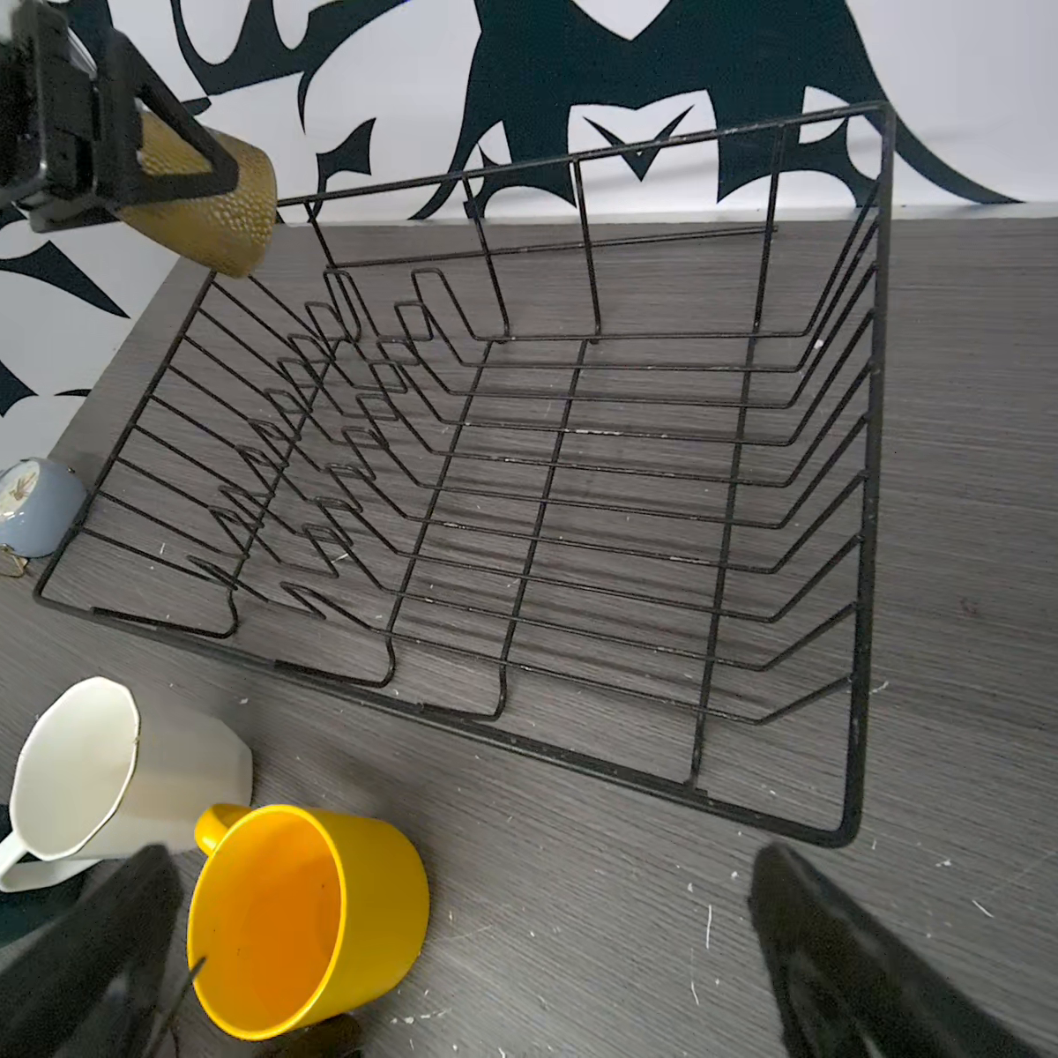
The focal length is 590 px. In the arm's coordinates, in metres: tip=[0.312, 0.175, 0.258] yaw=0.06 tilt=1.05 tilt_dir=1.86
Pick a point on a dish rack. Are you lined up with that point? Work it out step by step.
Dish rack: at (490, 482)
Where the gripper would land if lowered straight down: (646, 899)
Error right in the image ≈ -0.069 m
Error up in the image ≈ 0.244 m
Image right, in the arm's axes = (cos(yaw), sin(yaw)) = (cos(0.06), sin(0.06)) = (0.998, 0.060)
Image up, in the arm's axes = (-sin(yaw), cos(yaw)) = (-0.060, 0.998)
Move = error right × image right + error up × image up = -0.069 × (0.998, 0.060) + 0.244 × (-0.060, 0.998) = (-0.084, 0.239) m
New position = tip + move = (0.312, 0.175) + (-0.084, 0.239) = (0.228, 0.414) m
Distance to move = √((-0.084)² + 0.239²) = 0.253 m
Lined up (within 0.02 m)? 0.253 ≥ 0.02, so no
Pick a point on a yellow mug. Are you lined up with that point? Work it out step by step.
Yellow mug: at (308, 912)
Where the gripper would land if lowered straight down: (646, 899)
Error right in the image ≈ -0.177 m
Error up in the image ≈ -0.003 m
Image right, in the arm's axes = (cos(yaw), sin(yaw)) = (cos(0.06), sin(0.06)) = (0.998, 0.060)
Image up, in the arm's axes = (-sin(yaw), cos(yaw)) = (-0.060, 0.998)
Move = error right × image right + error up × image up = -0.177 × (0.998, 0.060) + (-0.003) × (-0.060, 0.998) = (-0.176, -0.014) m
New position = tip + move = (0.312, 0.175) + (-0.176, -0.014) = (0.136, 0.161) m
Distance to move = √((-0.176)² + (-0.014)²) = 0.177 m
Lined up (within 0.02 m)? 0.177 ≥ 0.02, so no
